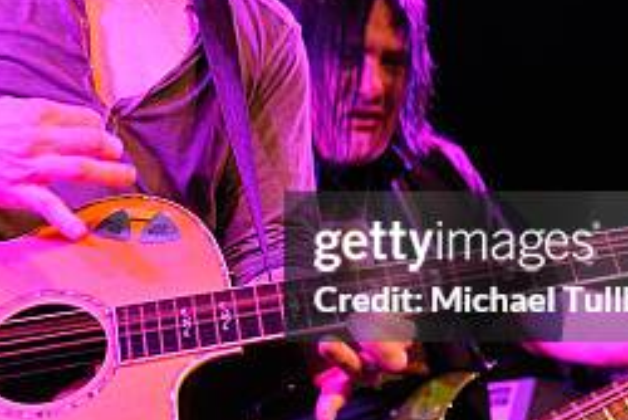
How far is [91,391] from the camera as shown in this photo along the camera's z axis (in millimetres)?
2102

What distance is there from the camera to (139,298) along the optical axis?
7.12 ft

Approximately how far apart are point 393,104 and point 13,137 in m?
2.56

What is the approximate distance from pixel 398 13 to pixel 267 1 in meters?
1.78

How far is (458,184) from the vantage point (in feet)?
14.7

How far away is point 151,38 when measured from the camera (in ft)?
8.53

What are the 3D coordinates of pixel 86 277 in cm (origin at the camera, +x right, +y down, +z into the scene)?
(-34, 10, 218)

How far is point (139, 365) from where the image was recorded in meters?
2.12

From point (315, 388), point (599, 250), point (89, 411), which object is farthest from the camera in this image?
point (315, 388)

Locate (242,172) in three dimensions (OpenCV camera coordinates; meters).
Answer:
(-0.13, -0.07, 2.58)

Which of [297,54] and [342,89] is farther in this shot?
[342,89]

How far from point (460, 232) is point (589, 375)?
1447 mm

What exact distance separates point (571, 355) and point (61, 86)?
8.40 ft

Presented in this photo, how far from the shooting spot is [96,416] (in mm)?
2086

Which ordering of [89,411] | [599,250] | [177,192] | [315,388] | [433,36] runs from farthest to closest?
[433,36] → [315,388] → [599,250] → [177,192] → [89,411]

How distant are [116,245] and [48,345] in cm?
19

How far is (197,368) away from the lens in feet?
7.06

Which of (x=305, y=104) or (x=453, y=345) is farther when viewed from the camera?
(x=453, y=345)

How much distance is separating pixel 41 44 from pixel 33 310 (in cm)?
50

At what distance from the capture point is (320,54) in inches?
176

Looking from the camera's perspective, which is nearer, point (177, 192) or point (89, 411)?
point (89, 411)

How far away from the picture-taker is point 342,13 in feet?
14.8

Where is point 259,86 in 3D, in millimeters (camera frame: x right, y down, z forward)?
(-101, -231, 2735)
